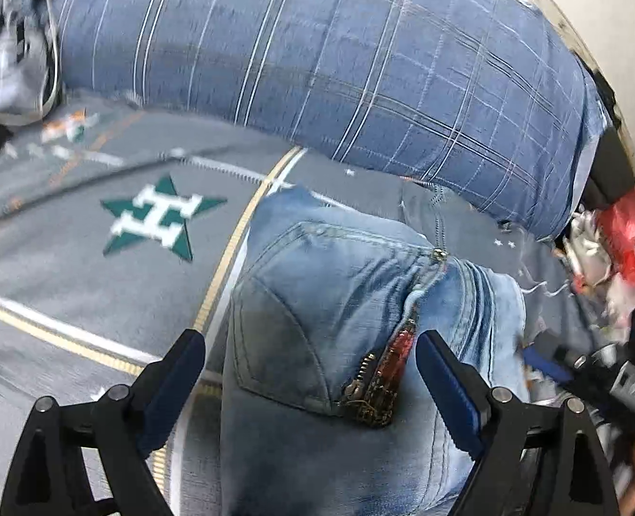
Which is the closer of the two, the blue checked pillow at pixel (x=337, y=60) or the spot at (x=490, y=201)?
blue checked pillow at pixel (x=337, y=60)
need distance the blue checked pillow at pixel (x=337, y=60) to the spot at (x=135, y=260)
(Unit: mm) Digits only.
341
Quick one: the spot at (x=157, y=339) or the spot at (x=301, y=125), which is farther out from the camera?
spot at (x=301, y=125)
Give the depth of the spot at (x=527, y=333) relative to the camera. (Unit: mm) Digits only.
330
How far back from the lens is the spot at (x=219, y=197), in mm? Digits only.
265
Give the depth of the spot at (x=135, y=260) relative to the camera. (Unit: mm) Digits only.
195
What distance is the spot at (x=313, y=385) from the camera at, in mm? Digits only.
145
